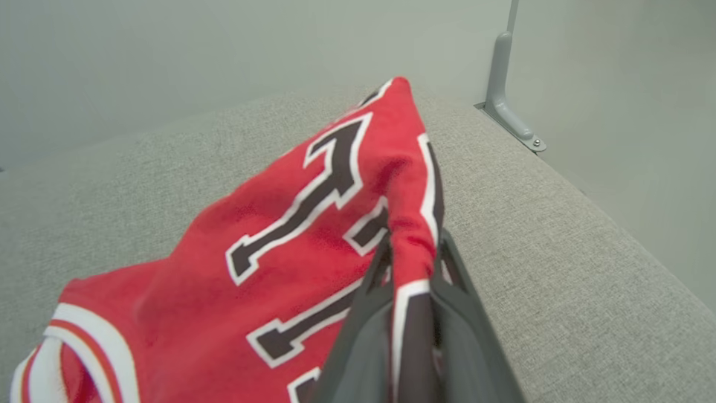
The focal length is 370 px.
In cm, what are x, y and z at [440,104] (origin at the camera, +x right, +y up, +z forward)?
(8.4, 9.9, 36.8)

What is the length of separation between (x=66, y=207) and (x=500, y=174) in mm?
321

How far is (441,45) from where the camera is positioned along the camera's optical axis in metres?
0.761

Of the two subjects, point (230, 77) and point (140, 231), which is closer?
point (140, 231)

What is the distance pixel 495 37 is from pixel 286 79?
476mm

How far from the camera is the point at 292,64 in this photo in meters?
0.668

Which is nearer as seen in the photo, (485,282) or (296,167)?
(296,167)

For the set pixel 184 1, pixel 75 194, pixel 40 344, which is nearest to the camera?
pixel 40 344

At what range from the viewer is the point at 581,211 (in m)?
0.236

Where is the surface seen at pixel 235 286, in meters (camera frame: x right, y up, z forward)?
(-0.046, -0.032, 0.145)

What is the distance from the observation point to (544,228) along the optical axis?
0.228m

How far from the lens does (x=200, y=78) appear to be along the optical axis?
0.625 metres

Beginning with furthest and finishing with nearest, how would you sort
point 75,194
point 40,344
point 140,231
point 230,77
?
1. point 230,77
2. point 75,194
3. point 140,231
4. point 40,344

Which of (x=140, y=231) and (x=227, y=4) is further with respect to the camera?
(x=227, y=4)

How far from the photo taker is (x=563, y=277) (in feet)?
0.662

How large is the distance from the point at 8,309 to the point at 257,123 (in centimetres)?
21.8

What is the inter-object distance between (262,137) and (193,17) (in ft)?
1.150

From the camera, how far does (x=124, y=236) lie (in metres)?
0.258

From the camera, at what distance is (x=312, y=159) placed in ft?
0.425

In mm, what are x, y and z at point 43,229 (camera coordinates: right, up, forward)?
(-215, -19, 270)

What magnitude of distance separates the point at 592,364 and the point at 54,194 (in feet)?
1.249

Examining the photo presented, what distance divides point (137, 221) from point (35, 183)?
0.122 metres

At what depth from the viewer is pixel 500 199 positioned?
25.2cm
